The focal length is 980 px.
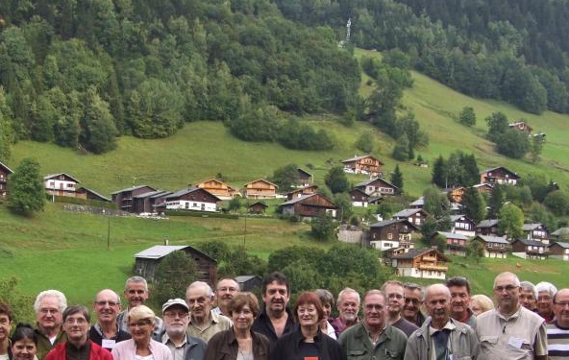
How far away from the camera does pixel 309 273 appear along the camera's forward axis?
72.4 metres

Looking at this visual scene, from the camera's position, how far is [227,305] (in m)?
10.6

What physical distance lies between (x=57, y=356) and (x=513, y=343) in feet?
14.7

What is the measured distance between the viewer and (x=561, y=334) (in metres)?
10.0

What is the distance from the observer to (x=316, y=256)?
7820 centimetres

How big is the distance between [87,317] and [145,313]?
565 millimetres

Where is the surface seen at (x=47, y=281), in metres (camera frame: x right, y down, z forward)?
(-15.53, 6.66, 62.98)

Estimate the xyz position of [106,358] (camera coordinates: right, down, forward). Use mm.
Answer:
(-1647, 1650, 8855)

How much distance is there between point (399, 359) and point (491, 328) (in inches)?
40.2

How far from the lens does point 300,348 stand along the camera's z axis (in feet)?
30.9

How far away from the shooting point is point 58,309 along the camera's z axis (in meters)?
9.38

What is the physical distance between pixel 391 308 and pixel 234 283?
1.83 meters

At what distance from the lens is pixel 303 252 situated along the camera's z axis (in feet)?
254

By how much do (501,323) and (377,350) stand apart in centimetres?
133

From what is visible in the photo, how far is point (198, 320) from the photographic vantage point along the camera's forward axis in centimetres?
1017

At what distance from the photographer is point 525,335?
32.4 ft

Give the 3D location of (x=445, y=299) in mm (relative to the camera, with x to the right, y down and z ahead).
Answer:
(1617, 1203, 9856)

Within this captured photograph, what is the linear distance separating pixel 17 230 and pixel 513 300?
7025cm
